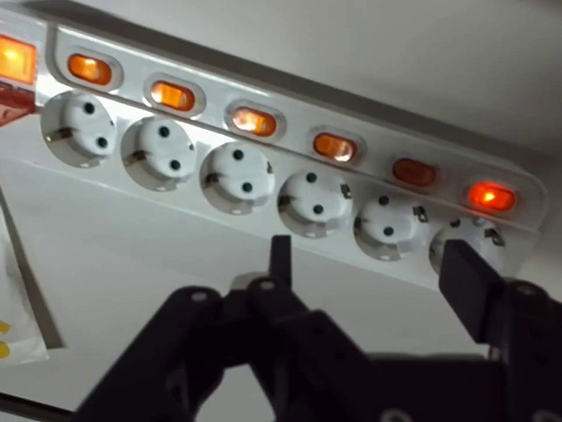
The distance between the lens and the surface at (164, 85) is 8 in.
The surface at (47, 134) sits 9 in from the camera.
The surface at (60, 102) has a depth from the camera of 9 in.
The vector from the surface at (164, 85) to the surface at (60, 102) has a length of 2 in.
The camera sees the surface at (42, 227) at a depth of 11 in.
